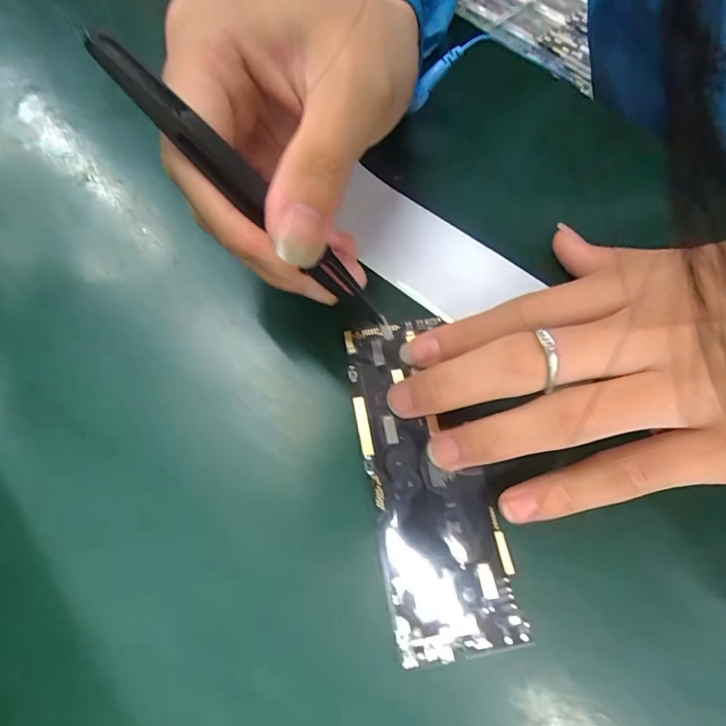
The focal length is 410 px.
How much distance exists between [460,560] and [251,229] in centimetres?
13.4

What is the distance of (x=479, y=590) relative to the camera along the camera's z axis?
14.3 cm

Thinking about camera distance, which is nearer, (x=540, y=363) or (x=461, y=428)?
(x=540, y=363)

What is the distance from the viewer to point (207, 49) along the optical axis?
0.120m

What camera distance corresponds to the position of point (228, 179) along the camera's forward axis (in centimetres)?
12.5

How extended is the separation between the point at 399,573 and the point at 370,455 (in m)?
0.042

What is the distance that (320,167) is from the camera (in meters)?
0.123

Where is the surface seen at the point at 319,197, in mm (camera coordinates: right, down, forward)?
(-13, -50, 124)

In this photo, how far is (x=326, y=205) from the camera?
12.6 cm

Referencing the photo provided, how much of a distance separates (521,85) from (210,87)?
203 millimetres

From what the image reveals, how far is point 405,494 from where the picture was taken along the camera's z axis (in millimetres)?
154

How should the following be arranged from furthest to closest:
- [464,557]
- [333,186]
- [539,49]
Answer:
[539,49] → [464,557] → [333,186]

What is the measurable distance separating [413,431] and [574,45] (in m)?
0.685

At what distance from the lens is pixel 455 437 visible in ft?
0.496

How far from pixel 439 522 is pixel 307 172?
128mm

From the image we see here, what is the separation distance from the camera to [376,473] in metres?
0.158

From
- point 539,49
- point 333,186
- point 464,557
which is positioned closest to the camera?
point 333,186

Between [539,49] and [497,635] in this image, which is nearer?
[497,635]

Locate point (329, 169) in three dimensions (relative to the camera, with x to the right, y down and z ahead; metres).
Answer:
(-0.010, -0.059, 0.123)

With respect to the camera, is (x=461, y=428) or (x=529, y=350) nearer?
(x=529, y=350)

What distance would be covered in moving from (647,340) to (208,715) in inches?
11.28

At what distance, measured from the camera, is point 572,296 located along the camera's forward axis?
14.8 centimetres

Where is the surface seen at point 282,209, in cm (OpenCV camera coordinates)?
(-2.4, -4.5, 12.0)
